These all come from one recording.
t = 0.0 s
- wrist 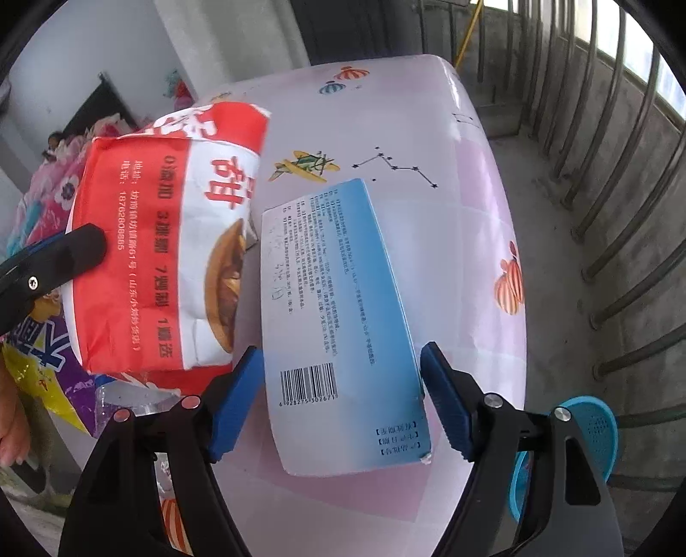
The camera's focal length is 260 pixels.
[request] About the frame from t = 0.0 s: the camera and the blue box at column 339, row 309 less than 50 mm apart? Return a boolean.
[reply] False
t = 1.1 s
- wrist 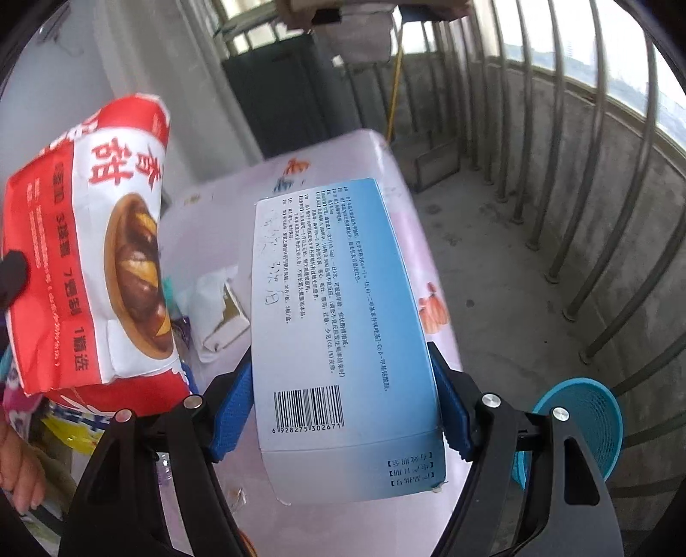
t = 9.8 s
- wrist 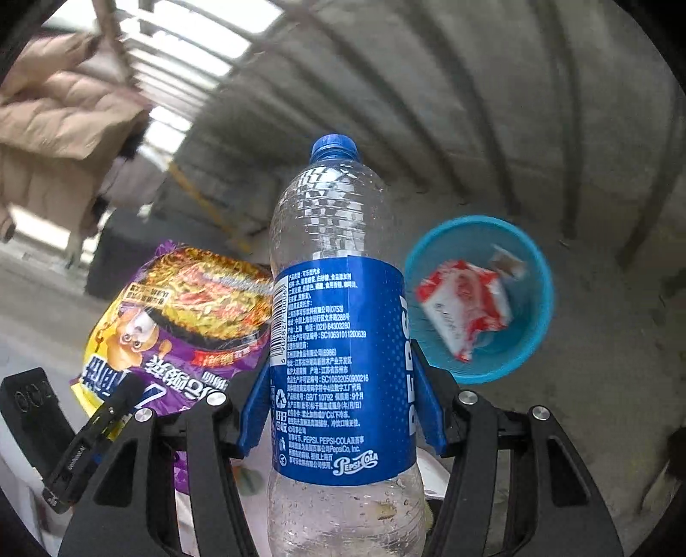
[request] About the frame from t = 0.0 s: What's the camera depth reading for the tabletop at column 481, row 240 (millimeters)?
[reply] 161 mm
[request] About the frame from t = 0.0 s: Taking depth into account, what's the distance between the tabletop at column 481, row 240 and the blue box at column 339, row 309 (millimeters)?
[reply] 111 mm
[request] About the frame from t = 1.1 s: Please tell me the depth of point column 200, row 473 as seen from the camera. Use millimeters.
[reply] 44 mm
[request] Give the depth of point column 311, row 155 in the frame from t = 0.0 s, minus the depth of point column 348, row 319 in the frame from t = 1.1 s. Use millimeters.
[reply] 139 mm
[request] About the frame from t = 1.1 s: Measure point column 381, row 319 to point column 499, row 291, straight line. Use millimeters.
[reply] 795 mm
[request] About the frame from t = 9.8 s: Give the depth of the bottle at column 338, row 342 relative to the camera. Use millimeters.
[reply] 86 mm
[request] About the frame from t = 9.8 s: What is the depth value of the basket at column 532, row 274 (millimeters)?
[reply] 307 mm
